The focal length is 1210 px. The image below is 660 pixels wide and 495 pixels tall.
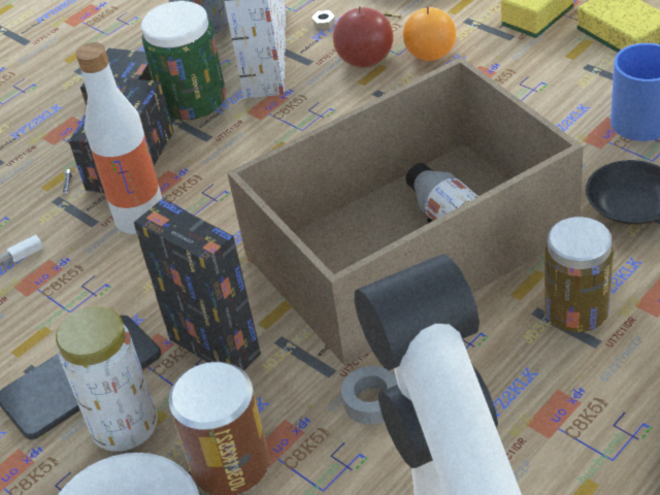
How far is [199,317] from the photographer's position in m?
1.164

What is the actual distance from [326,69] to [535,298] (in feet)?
1.559

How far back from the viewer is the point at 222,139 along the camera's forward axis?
147.3cm

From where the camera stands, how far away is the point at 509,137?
1.312m

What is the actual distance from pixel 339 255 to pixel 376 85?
30.4 centimetres

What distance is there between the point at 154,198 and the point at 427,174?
30.6 cm

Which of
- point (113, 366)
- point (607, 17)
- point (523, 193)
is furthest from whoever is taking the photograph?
point (607, 17)

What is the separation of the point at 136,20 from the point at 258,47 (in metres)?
0.289

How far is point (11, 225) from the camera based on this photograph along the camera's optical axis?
4.605 feet

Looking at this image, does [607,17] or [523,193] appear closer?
[523,193]

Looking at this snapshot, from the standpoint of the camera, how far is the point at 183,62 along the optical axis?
1441mm

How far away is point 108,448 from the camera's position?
3.752ft

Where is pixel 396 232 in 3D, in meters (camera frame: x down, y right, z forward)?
(-0.016, 0.072, 1.319)

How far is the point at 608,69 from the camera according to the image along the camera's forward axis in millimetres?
1486

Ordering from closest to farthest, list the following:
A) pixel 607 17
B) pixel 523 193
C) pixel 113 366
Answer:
pixel 113 366, pixel 523 193, pixel 607 17

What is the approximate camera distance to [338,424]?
114.6 cm

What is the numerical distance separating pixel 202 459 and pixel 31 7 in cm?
91.9

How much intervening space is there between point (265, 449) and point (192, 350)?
16.8cm

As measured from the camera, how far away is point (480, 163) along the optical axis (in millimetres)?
1384

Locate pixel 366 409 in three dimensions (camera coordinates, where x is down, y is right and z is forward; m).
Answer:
(0.152, 0.034, 1.131)

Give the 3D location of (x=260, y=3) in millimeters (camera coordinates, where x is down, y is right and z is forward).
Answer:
(-288, -82, 1428)

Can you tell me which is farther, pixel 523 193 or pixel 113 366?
pixel 523 193
